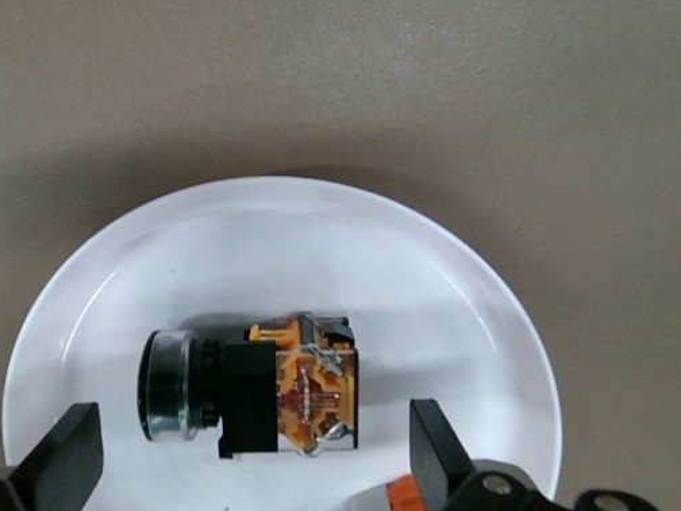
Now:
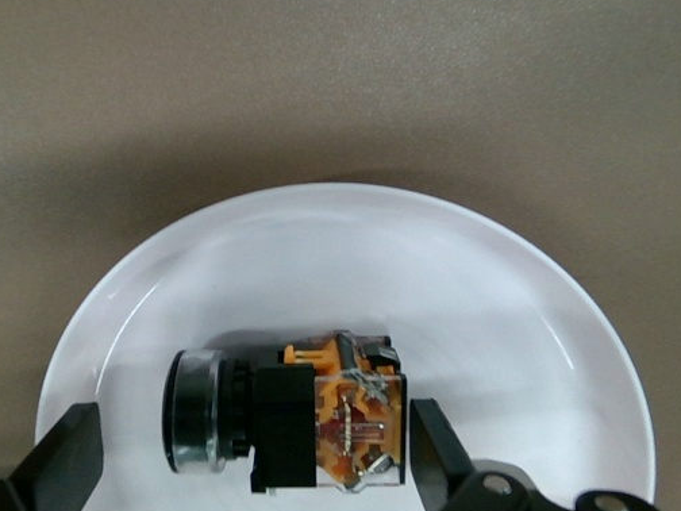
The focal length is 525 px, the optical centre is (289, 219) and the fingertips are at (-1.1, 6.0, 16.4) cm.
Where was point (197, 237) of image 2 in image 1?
[159, 224]
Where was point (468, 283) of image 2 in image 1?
[412, 275]
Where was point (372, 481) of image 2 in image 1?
[328, 447]
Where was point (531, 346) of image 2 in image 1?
[463, 332]
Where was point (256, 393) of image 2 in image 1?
[224, 367]
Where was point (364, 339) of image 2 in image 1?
[324, 320]
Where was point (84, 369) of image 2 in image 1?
[49, 350]
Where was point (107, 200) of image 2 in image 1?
[73, 190]
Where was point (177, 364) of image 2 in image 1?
[152, 342]
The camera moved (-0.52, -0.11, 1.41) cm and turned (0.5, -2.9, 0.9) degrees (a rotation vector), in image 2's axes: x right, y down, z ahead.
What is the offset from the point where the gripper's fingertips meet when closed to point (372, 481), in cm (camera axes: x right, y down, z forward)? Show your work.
Same point in image 1: (328, 447)
Lens distortion: small
Corrected for the turn = (328, 447) rotated by (-0.5, 2.9, -0.9) degrees = (359, 453)
Shift in y = 453 - 481 = -28 px
Pixels from centre = 453 - 219 = 234 px
Depth = (focal length × move down - pixels from centre × move ahead) / shift = (525 × (-0.11) - 234 × 1.41) / (-28) = (-57.75 - 329.94) / (-28) = -387.69 / (-28) = 13.8 cm
Right of the camera = (x - centre x) × depth / focal length = (372 - 289) × 13.8 / 525 = 2.2 cm
Down from the camera = (y - centre y) × depth / focal length = (481 - 219) × 13.8 / 525 = 6.9 cm
From the fingertips = (right, down, depth) - fingertips = (2.2, 6.9, 13.8) - (-1.1, 6.0, 16.4) = (3.3, 0.9, -2.6) cm
Between the fingers? maybe
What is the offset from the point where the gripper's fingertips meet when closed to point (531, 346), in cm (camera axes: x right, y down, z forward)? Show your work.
Same point in image 1: (463, 332)
Lens distortion: small
Corrected for the turn = (463, 332) rotated by (-0.5, 2.9, -0.9) degrees = (495, 336)
Shift in x = 495 - 531 = -36 px
Pixels from centre = 495 - 289 = 206 px
Depth = (focal length × move right - pixels from centre × move ahead) / shift = (525 × (-0.52) - 206 × 1.41) / (-36) = (-273 - 290.46) / (-36) = -563.46 / (-36) = 15.7 cm
Right of the camera = (x - centre x) × depth / focal length = (531 - 289) × 15.7 / 525 = 7.2 cm
Down from the camera = (y - centre y) × depth / focal length = (346 - 219) × 15.7 / 525 = 3.8 cm
From the fingertips = (right, down, depth) - fingertips = (7.2, 3.8, 15.7) - (-1.1, 6.0, 16.4) = (8.3, -2.2, -0.7) cm
Between the fingers? no
